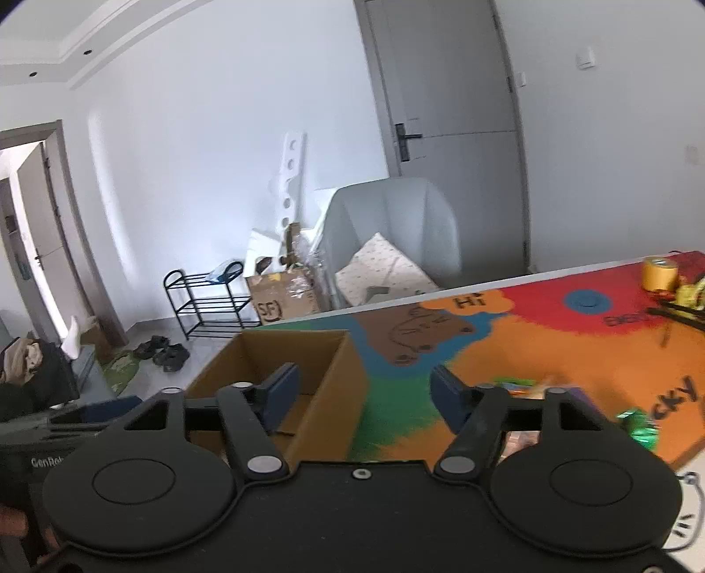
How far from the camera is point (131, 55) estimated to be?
1.495 meters

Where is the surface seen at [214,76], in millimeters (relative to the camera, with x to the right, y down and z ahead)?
(-950, -1380, 1634)

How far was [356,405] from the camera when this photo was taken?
12.89 inches

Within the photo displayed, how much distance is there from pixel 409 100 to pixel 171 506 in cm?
204.4

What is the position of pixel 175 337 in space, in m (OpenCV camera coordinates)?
(-1.436, 0.358, 2.235)

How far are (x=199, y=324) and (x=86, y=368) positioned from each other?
47.73 inches

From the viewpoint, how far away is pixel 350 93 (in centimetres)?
169.2

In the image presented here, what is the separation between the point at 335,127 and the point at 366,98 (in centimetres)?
25.9

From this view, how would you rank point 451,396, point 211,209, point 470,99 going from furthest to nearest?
point 211,209, point 470,99, point 451,396

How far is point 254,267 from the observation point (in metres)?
1.850

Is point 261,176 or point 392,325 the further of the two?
point 261,176

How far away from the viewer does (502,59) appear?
1.523 metres

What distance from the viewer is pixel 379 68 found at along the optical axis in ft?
5.306

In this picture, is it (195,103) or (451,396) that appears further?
(195,103)

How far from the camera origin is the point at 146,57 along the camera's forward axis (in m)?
1.522

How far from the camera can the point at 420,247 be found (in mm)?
1160

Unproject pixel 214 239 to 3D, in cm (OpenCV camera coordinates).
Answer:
(-101.5, -35.3, 209.1)

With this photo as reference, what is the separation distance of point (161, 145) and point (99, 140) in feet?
2.296

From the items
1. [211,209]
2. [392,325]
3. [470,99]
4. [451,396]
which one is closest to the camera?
[451,396]

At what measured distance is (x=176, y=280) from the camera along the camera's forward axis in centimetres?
215.6

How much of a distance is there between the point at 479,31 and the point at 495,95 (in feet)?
1.482

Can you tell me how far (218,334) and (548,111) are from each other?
8.133ft

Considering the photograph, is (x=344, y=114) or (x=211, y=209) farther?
(x=211, y=209)
